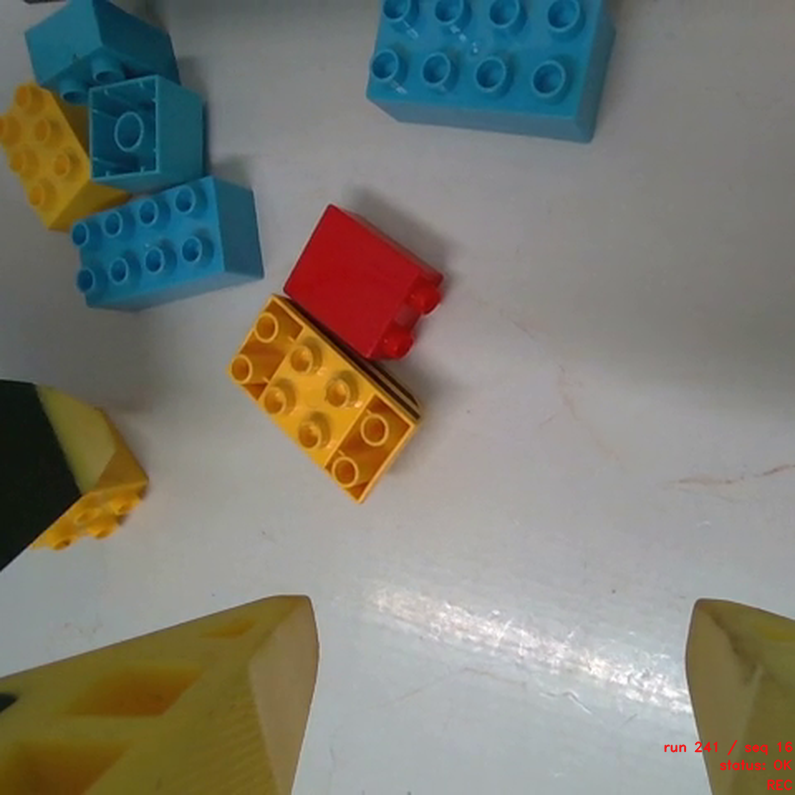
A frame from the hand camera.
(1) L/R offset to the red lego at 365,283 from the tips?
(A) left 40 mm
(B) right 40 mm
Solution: (A) left 40 mm
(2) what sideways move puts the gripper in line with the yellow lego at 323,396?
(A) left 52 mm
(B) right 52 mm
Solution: (A) left 52 mm
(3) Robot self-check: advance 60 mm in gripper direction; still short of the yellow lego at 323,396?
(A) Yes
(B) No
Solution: (A) Yes
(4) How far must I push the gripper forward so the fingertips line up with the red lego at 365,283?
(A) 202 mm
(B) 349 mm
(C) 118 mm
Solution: (C) 118 mm
